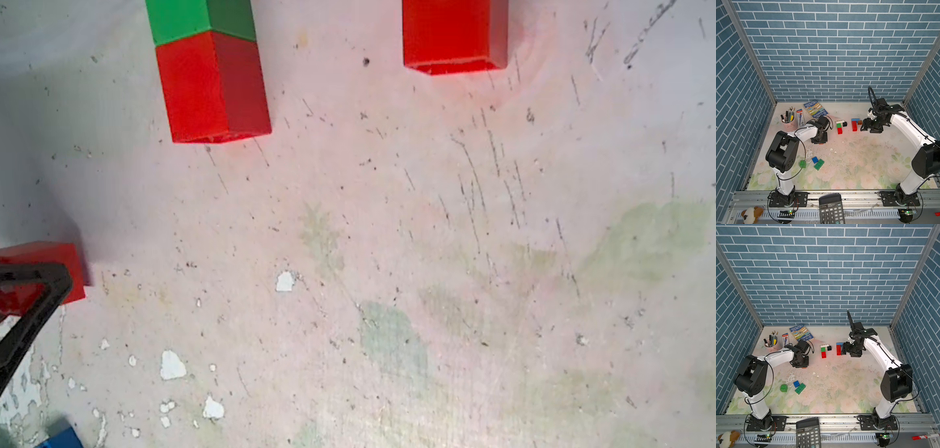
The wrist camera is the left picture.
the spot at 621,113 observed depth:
210mm.
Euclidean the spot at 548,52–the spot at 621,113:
35mm.
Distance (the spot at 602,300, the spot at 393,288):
93mm.
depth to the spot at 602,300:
218mm.
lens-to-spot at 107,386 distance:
356mm.
